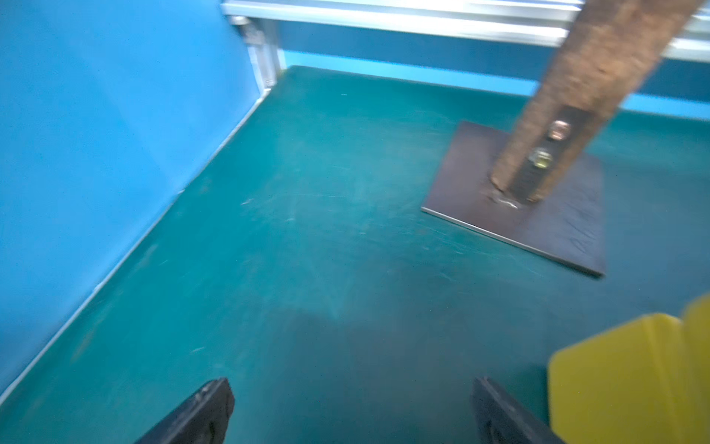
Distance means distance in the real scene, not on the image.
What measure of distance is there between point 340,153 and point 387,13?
0.560 feet

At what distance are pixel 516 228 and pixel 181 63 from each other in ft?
1.205

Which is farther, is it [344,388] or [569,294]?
[569,294]

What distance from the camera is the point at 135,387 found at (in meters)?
0.146

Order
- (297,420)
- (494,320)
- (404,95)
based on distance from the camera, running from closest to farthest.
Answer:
1. (297,420)
2. (494,320)
3. (404,95)

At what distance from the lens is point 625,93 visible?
142 millimetres

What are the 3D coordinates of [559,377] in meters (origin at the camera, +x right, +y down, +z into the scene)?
(0.108, 0.077, 0.131)

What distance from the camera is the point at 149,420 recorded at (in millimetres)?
137

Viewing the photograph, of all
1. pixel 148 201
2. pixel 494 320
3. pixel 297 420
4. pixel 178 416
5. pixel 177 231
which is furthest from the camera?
pixel 148 201

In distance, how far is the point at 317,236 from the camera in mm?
199

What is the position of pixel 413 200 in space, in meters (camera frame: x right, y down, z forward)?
(0.050, -0.017, 0.217)

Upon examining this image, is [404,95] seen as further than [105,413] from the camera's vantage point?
Yes

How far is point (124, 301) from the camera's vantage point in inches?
6.88

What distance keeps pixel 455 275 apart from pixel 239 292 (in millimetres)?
154

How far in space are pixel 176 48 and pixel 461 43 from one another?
0.328 m

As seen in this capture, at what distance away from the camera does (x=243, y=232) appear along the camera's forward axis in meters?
0.204

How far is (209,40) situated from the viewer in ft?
0.990

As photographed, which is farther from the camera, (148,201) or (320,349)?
(148,201)

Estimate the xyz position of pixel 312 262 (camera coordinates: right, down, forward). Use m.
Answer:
(-0.032, 0.029, 0.187)

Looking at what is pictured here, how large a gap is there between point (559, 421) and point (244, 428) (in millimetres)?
163

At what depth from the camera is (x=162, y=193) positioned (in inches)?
10.78

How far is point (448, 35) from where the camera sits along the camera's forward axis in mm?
289

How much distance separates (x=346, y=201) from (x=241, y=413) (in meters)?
0.153
